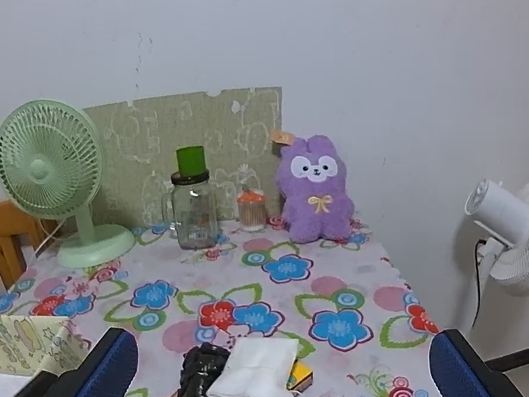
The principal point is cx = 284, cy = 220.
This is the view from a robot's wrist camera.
Prompt: Estimate the offset from the camera to the purple plush rabbit in cm, expressed along x right, y down, z forward.
Response: (5.2, -9.7, 68.7)

